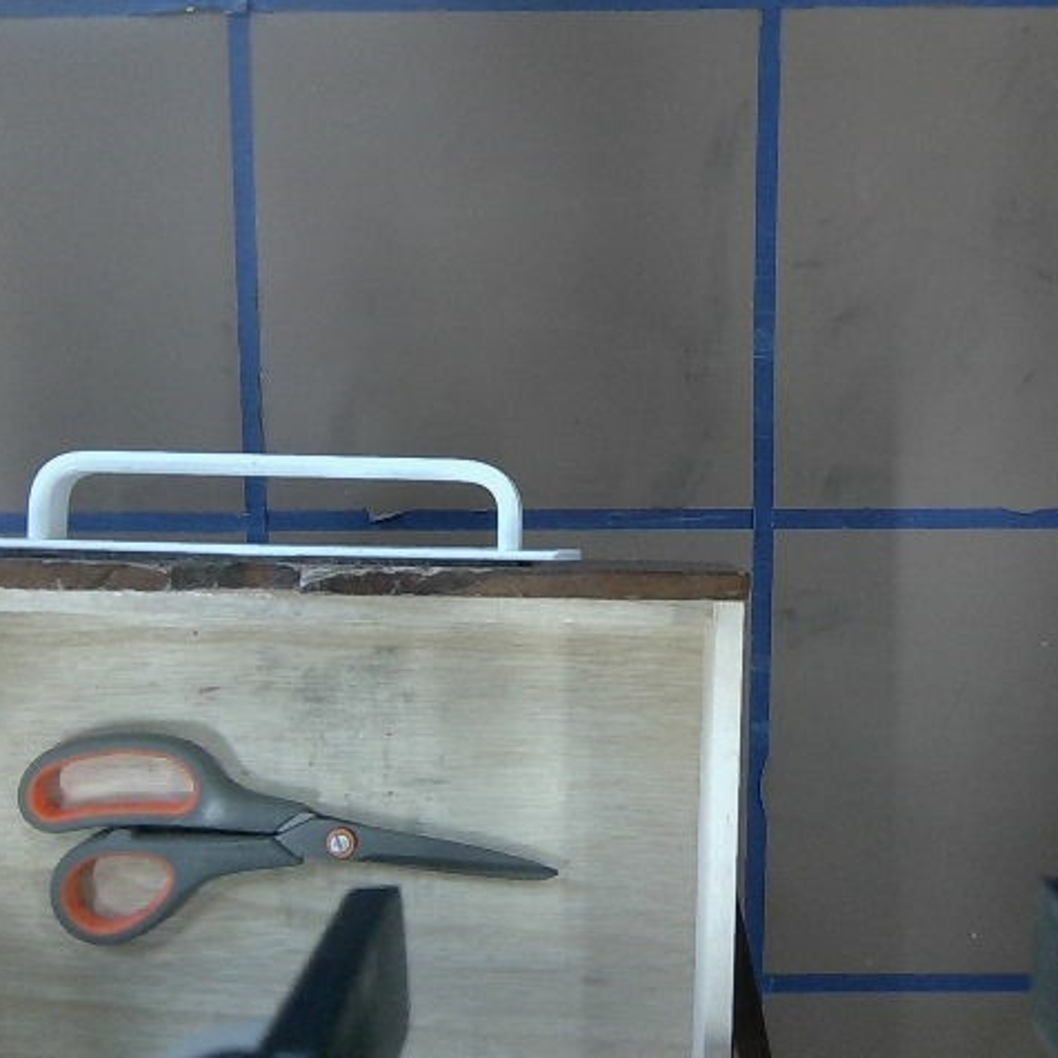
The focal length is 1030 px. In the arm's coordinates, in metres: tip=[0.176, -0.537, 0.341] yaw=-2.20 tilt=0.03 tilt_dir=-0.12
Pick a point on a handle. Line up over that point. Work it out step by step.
Handle: at (118, 779)
Going straight down, the gripper lands at: (677, 639)
Gap right in the image ≈ -0.208 m
Gap up in the image ≈ -0.047 m
Image right, in the arm's axes = (cos(yaw), sin(yaw)) = (cos(-2.20), sin(-2.20)) = (-0.589, -0.808)
Image up, in the arm's axes = (-sin(yaw), cos(yaw)) = (0.808, -0.589)
Move = gap right × image right + gap up × image up = -0.208 × (-0.589, -0.808) + (-0.047) × (0.808, -0.589) = (0.085, 0.196) m
Goal = tip + move = (0.176, -0.537) + (0.085, 0.196) = (0.261, -0.341) m
Length of the move = √(0.085² + 0.196²) = 0.214 m
Lined up before the move (within 0.02 m)? 0.214 ≥ 0.02, so no
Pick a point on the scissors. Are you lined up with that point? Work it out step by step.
Scissors: at (181, 823)
Going straight down, the gripper lands at: (677, 639)
Gap right in the image ≈ -0.184 m
Gap up in the image ≈ -0.062 m
Image right, in the arm's axes = (cos(yaw), sin(yaw)) = (cos(-2.20), sin(-2.20)) = (-0.589, -0.808)
Image up, in the arm's axes = (-sin(yaw), cos(yaw)) = (0.808, -0.589)
Move = gap right × image right + gap up × image up = -0.184 × (-0.589, -0.808) + (-0.062) × (0.808, -0.589) = (0.058, 0.185) m
Goal = tip + move = (0.176, -0.537) + (0.058, 0.185) = (0.234, -0.352) m
Length of the move = √(0.058² + 0.185²) = 0.194 m
Lined up (within 0.02 m)? 0.194 ≥ 0.02, so no
